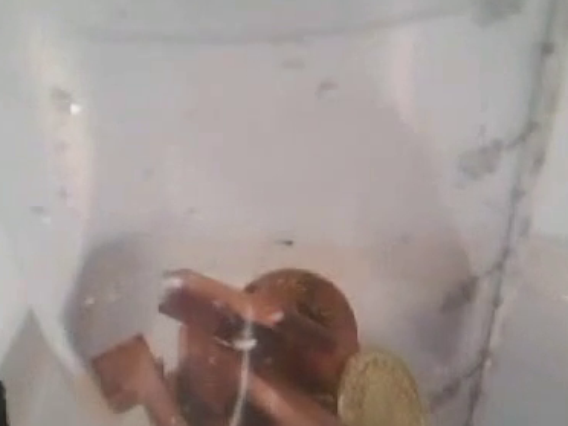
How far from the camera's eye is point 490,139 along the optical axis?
1.030ft

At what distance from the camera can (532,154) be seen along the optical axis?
304mm

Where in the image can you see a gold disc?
[379, 416]

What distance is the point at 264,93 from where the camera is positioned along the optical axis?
35.2 cm

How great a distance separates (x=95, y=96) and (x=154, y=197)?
0.095 m

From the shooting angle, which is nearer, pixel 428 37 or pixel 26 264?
pixel 26 264

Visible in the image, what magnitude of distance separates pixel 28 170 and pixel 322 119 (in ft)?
0.409

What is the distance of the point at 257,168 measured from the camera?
0.299m

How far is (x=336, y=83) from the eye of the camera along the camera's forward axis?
0.359m

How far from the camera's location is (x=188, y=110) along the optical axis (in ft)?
1.115

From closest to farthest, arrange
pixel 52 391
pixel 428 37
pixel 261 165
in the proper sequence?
pixel 52 391 < pixel 261 165 < pixel 428 37

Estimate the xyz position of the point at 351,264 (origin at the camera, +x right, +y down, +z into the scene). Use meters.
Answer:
(0.023, 0.017, 0.250)

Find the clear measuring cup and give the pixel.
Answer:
(251, 240)

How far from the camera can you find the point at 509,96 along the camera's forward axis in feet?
1.129

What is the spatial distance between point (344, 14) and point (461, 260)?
21.9 centimetres

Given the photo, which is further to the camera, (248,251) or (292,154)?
(292,154)

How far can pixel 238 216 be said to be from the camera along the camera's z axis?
274mm

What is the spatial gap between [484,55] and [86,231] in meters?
0.223

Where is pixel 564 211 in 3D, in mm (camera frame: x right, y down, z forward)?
(101, -1, 271)
